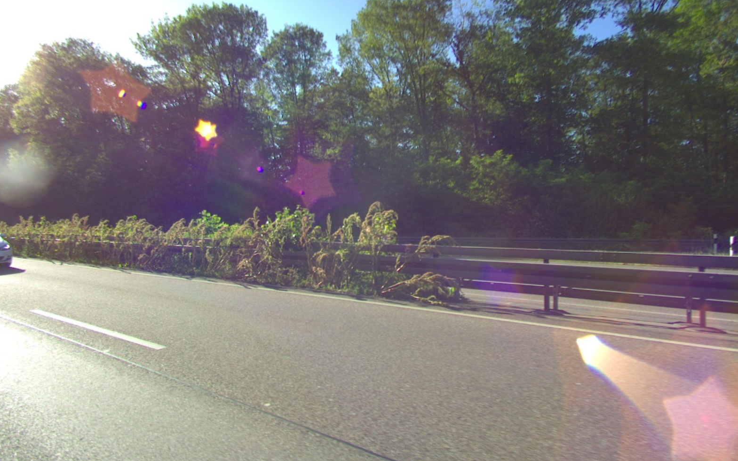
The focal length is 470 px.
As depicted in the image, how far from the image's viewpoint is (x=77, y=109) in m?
60.9

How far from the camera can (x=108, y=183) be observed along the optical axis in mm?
51904

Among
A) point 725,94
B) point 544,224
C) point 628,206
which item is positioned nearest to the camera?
point 628,206

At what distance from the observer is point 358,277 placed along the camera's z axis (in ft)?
36.6

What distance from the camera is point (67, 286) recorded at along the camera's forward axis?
414 inches

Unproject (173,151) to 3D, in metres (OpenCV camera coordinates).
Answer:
(-22.40, -8.76, 52.38)

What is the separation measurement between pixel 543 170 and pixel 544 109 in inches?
353

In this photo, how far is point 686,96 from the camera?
160 ft

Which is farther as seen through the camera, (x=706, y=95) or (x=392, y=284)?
(x=706, y=95)

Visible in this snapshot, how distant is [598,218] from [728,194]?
1056 centimetres

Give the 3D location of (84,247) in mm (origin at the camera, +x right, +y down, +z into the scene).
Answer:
(-10091, 607, 16159)

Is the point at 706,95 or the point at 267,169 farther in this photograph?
the point at 267,169

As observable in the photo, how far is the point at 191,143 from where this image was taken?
166ft

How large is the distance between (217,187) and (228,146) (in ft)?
40.3

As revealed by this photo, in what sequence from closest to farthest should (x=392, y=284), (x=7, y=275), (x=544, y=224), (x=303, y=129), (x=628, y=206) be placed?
(x=392, y=284)
(x=7, y=275)
(x=628, y=206)
(x=544, y=224)
(x=303, y=129)

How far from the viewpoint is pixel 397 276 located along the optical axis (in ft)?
28.5

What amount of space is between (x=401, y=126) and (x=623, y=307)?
39.8 metres

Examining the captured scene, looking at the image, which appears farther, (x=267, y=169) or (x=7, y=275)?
(x=267, y=169)

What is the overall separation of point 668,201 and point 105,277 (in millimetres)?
37864

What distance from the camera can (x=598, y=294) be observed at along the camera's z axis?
29.1 ft

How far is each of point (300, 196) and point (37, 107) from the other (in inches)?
2264

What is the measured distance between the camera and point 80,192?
52.3 meters

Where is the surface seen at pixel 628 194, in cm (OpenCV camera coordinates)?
(1859, -254, 3470)
